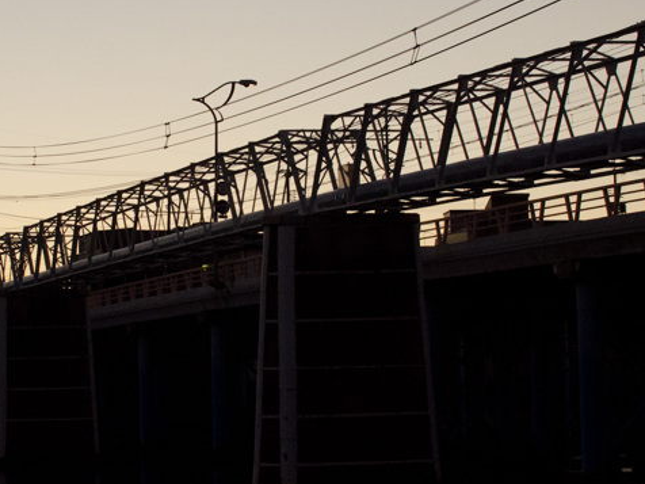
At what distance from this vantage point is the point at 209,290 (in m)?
66.5

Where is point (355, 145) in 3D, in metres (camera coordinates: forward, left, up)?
(49.16, -1.06, 3.10)

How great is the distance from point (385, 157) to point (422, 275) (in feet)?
14.7

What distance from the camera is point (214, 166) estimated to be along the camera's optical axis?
60.6 metres

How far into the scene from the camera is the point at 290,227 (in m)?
44.6

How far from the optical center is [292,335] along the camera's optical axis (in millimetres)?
43731

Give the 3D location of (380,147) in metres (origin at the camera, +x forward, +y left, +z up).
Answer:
(48.62, -1.82, 3.02)

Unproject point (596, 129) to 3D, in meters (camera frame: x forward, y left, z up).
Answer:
(41.48, -7.35, 3.03)

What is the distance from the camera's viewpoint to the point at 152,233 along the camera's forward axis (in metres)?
73.7

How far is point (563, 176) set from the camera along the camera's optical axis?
43997 millimetres

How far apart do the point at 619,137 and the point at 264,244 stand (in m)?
10.9

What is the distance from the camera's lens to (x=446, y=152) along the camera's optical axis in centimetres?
4592

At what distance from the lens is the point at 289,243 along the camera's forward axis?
145 feet

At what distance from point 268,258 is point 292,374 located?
369cm

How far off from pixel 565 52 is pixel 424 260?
12.6 m

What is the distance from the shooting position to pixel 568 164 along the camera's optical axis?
42.5 metres

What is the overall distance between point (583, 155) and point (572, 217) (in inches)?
240

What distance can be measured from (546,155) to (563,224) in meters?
3.84
